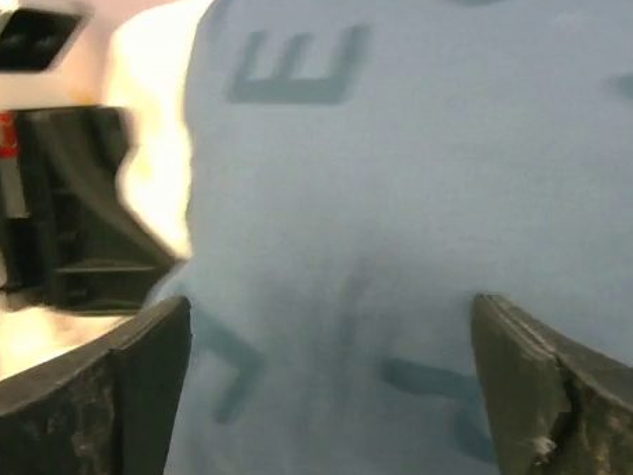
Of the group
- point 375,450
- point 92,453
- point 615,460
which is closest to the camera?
point 615,460

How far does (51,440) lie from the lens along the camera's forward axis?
8.1 centimetres

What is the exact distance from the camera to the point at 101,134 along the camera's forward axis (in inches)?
10.45

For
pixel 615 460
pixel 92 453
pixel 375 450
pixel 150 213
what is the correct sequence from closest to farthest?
pixel 615 460 → pixel 92 453 → pixel 375 450 → pixel 150 213

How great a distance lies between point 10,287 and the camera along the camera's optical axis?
26.6 centimetres

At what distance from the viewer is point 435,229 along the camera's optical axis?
15.8 centimetres

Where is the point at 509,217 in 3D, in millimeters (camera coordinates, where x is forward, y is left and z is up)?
(150, -54, 6)

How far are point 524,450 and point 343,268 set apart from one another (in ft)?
0.264

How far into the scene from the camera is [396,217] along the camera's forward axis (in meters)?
0.163

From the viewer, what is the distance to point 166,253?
0.260 metres

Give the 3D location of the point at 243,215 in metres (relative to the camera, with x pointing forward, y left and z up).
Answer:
(0.193, 0.025, 0.008)

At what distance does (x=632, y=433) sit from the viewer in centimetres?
6.4

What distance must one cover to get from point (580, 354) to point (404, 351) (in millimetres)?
71

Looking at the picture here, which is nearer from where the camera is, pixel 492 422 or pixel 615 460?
pixel 615 460

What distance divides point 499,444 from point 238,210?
11.6cm

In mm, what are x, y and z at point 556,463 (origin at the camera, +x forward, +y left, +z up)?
(87, -40, -37)

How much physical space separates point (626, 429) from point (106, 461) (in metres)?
0.084

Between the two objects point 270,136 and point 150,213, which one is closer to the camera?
point 270,136

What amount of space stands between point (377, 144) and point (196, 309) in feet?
0.282

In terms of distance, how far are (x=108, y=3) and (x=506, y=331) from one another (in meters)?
0.629

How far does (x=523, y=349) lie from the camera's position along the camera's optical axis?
0.336 ft

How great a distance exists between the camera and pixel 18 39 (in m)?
0.237
